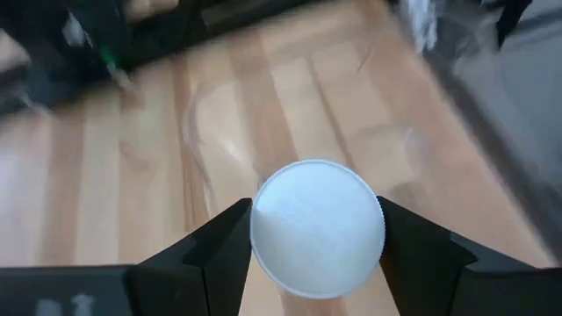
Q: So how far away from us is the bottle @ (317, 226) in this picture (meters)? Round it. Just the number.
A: 0.09
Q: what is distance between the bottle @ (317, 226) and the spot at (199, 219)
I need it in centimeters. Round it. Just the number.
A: 18
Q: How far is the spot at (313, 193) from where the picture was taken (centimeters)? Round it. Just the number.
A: 9
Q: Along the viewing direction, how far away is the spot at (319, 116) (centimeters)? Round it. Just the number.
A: 26
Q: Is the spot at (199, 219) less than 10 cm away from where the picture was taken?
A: No.
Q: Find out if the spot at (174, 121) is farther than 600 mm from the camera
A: No.
